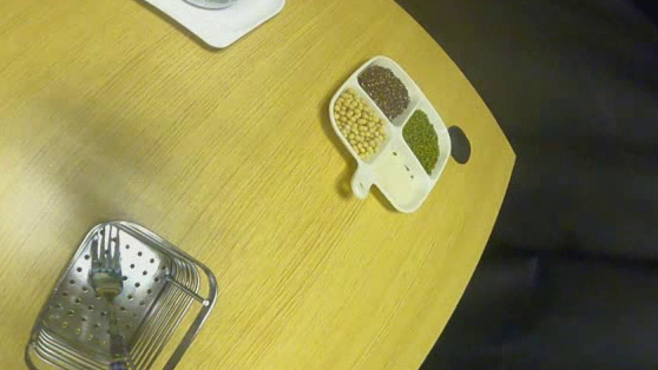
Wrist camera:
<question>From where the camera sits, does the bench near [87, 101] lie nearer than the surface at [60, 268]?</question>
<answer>No.</answer>
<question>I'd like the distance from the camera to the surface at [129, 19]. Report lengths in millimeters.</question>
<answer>282</answer>
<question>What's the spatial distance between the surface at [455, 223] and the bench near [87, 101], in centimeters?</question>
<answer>44.3</answer>
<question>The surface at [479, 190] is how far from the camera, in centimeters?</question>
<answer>54.3</answer>
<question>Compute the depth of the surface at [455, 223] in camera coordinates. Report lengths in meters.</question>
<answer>0.501</answer>
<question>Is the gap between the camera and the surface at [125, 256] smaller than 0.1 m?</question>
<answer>No.</answer>
